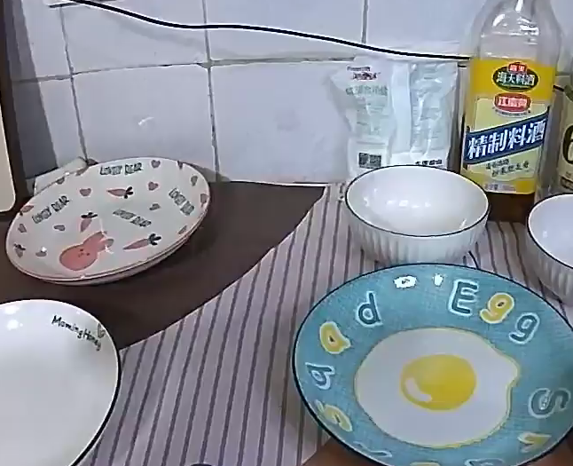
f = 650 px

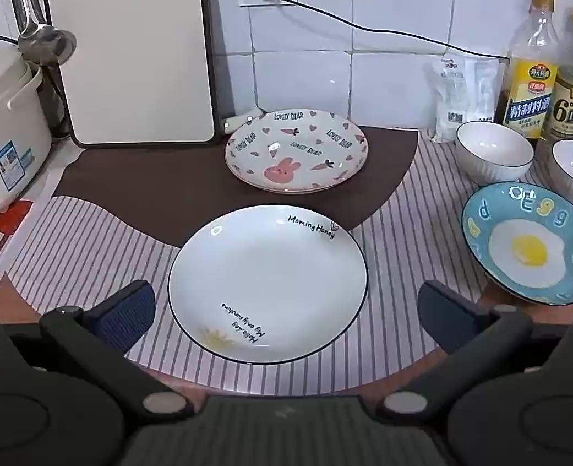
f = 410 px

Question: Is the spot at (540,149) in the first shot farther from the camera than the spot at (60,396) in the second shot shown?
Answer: yes

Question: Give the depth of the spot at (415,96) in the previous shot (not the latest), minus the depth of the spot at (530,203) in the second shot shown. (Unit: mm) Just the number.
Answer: 128

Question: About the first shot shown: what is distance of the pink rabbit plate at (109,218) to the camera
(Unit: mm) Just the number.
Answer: 634

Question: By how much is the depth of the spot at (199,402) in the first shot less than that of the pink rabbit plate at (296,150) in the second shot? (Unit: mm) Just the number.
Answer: 156

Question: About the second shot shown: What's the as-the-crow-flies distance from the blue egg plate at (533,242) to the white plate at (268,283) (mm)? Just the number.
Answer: 323

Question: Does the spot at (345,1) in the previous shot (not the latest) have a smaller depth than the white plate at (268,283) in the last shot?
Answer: no

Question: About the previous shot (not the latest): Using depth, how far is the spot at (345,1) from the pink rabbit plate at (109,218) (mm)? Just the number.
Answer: 302

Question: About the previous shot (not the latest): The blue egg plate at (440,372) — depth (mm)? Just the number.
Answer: 447

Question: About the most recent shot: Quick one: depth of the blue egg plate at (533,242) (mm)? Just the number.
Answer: 440

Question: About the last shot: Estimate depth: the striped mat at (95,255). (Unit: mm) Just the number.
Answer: 484

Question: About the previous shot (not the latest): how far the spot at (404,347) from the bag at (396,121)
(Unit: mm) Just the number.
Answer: 228

